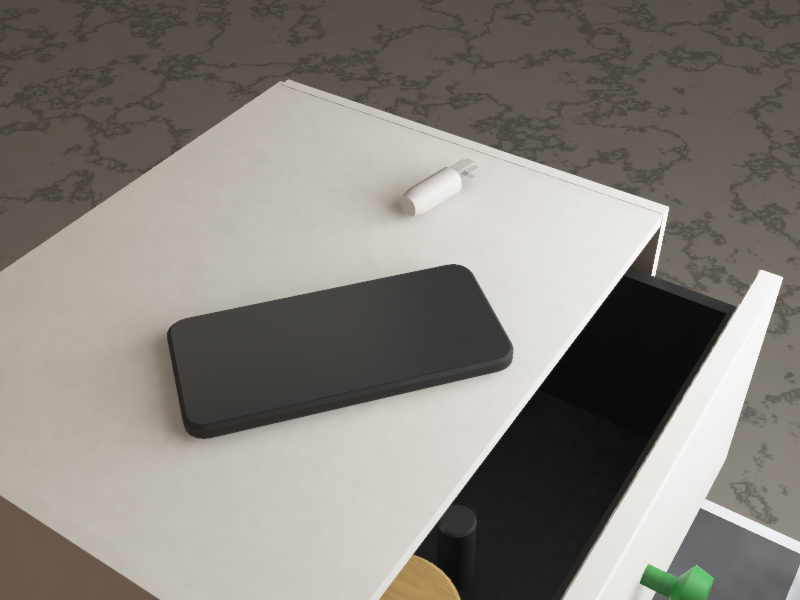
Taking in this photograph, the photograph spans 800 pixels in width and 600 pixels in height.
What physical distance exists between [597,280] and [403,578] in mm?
170

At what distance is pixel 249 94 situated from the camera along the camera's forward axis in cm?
185.3

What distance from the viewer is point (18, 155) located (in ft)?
5.608

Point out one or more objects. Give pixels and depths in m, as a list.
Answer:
- plug [438,187]: 0.526 m

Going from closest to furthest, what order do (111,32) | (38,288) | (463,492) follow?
(38,288) < (463,492) < (111,32)

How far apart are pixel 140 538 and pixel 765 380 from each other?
1.078 metres

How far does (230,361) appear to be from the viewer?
0.437 meters

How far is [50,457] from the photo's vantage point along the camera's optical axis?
40.9cm

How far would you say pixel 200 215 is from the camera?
53.1cm

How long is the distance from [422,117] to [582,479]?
127.5cm

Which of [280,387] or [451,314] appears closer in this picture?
[280,387]

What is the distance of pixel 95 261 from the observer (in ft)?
1.651

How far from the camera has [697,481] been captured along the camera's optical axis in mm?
508

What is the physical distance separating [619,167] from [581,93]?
243 mm

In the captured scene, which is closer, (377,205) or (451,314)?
(451,314)

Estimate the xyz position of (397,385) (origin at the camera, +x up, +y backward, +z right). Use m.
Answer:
(-0.036, -0.427, -0.001)

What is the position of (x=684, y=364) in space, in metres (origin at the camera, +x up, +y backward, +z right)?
(-0.036, -0.559, 0.159)

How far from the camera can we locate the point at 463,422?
420 millimetres
